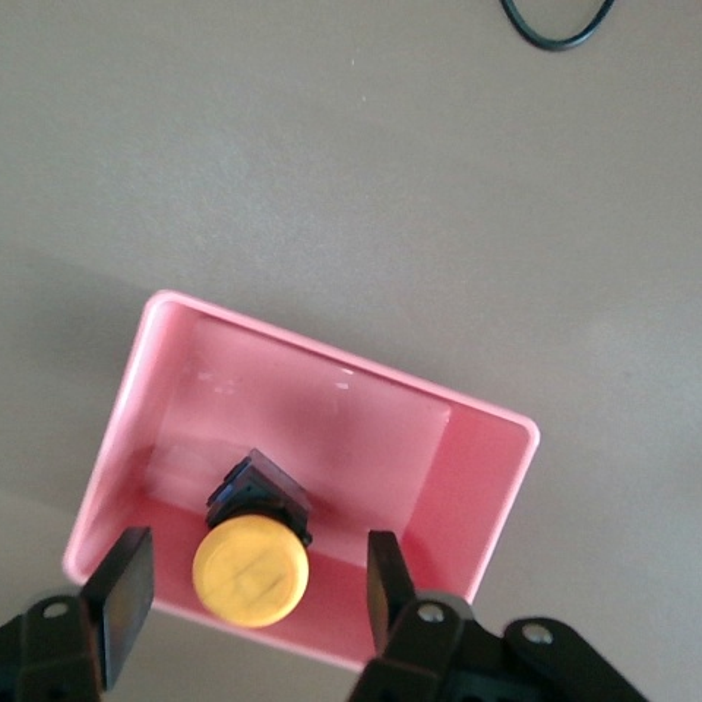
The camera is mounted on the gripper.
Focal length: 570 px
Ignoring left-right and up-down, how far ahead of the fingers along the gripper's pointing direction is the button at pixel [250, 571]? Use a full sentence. Measured along the approach axis, the fingertips are short of the button at pixel [250, 571] by 2.3 centimetres.
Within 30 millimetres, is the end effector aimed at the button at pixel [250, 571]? yes
